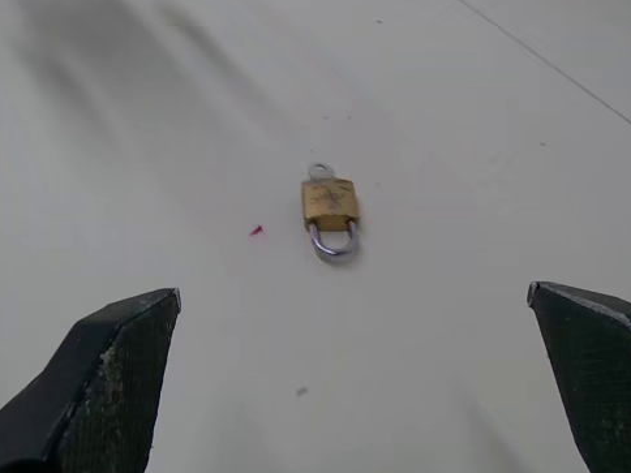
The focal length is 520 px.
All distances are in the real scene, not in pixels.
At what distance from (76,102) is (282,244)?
13.9 cm

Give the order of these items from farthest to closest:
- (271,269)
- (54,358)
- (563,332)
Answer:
(271,269)
(563,332)
(54,358)

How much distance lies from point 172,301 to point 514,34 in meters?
0.33

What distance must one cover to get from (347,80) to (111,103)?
0.423ft

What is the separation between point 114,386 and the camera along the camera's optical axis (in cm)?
7.0

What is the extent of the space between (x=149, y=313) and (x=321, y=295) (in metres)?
0.12

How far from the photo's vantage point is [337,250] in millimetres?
212

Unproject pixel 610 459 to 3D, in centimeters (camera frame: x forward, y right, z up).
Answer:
(7.6, 4.4, -3.3)

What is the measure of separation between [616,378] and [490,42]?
312 millimetres

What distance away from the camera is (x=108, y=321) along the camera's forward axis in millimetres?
77

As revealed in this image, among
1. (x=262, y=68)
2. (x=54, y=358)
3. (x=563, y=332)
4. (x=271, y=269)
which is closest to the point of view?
(x=54, y=358)

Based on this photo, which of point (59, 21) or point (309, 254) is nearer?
point (309, 254)

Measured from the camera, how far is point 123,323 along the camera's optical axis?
7.6 centimetres

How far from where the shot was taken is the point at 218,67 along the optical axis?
0.957ft

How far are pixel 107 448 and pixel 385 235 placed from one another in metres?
0.17

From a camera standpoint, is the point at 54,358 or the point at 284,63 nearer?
the point at 54,358

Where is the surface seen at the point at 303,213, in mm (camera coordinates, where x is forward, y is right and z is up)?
(221, -5, 10)

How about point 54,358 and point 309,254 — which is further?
point 309,254

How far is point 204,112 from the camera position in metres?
0.27

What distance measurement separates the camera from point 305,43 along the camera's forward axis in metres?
0.32

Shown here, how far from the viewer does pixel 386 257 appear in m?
0.21

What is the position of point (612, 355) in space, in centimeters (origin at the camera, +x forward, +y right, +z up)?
(7.6, 4.4, -1.8)

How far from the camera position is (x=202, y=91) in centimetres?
27.6
